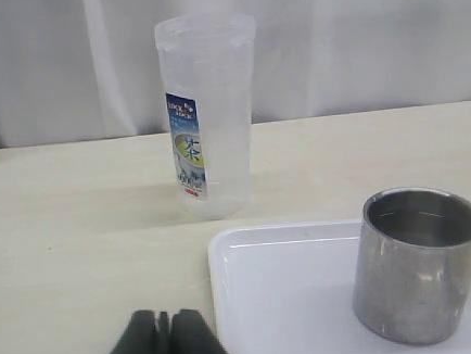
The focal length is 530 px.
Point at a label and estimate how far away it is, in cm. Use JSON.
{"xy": [181, 109], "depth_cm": 44.8}
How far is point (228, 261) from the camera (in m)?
0.45
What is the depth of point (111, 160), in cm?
63.3
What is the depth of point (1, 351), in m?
0.39
